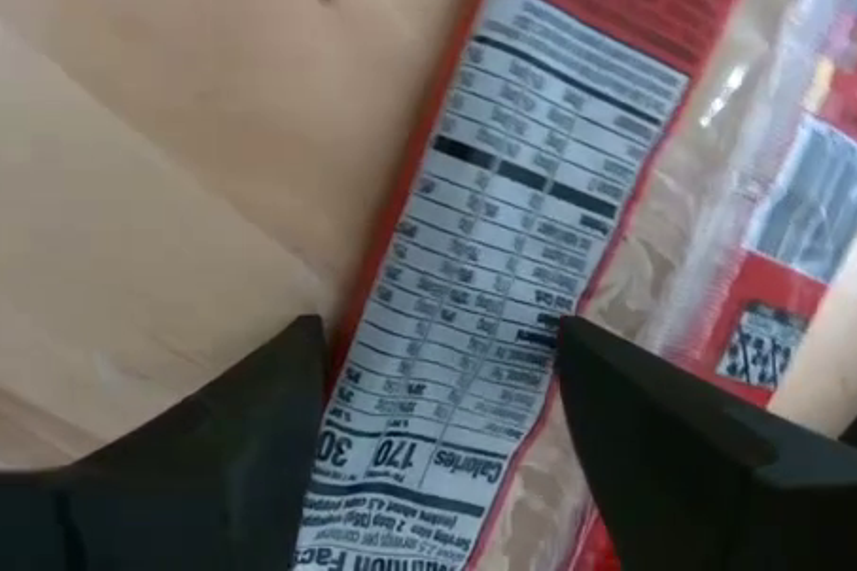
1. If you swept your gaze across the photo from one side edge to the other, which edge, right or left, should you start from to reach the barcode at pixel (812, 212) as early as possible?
Right.
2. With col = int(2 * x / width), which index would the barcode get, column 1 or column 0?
Column 1.
